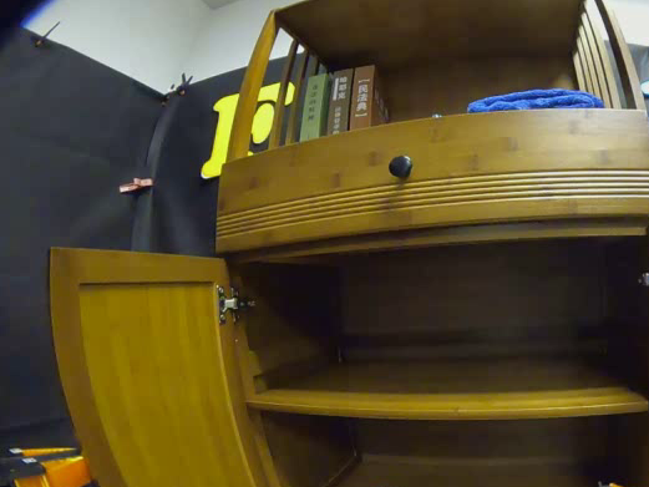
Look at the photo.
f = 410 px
- Is the spot at (369,111) out past 10 cm from the camera?
- Yes
- Tell me how far into the scene the spot at (265,174) sits, measured from the camera.
- 19.7 cm
- Is the spot at (239,120) nearer to the point the photo was taken from than the spot at (510,280)?
- Yes
- For this image, determine the depth of the spot at (588,343).
- 25.1 cm
- From where this photo was taken, how far away is the spot at (384,20)?
- 26.5 cm
- Find the distance between the spot at (510,280) and the spot at (384,20).
- 25.9 cm
- depth from camera for the spot at (541,72)
- 29.2 cm
- Please compute the straight-line distance between the spot at (265,174) and the spot at (239,120).
- 5.0 cm
